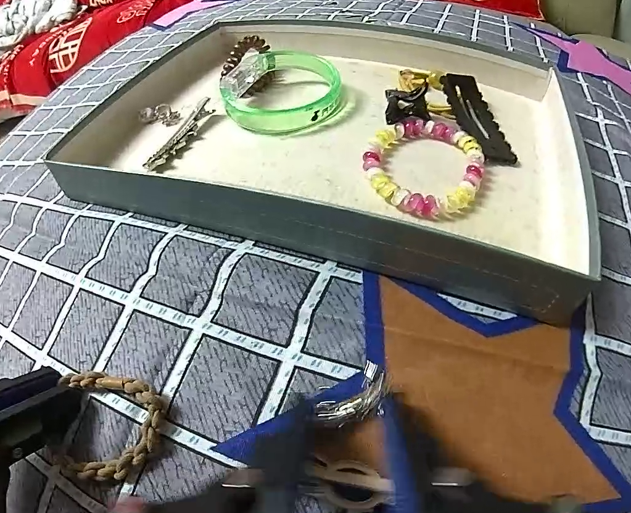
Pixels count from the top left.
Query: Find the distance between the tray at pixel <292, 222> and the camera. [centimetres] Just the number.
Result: 15
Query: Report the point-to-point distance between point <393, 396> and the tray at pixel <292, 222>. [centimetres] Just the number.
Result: 7
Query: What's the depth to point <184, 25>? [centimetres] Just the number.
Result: 42
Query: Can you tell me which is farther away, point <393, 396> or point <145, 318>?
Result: point <145, 318>
